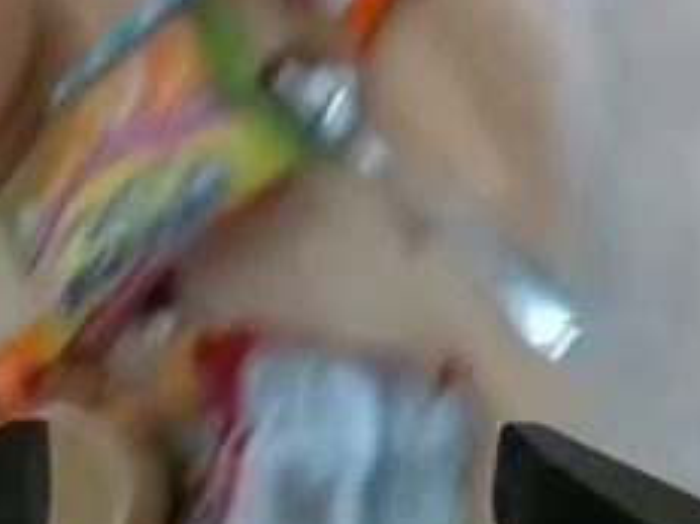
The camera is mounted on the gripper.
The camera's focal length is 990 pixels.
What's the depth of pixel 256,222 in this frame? 42.5 cm
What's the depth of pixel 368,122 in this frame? 41.1 cm
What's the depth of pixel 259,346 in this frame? 34.5 cm
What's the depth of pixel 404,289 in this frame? 39.5 cm
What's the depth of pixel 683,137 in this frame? 36.5 cm
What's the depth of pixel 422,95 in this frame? 40.5 cm
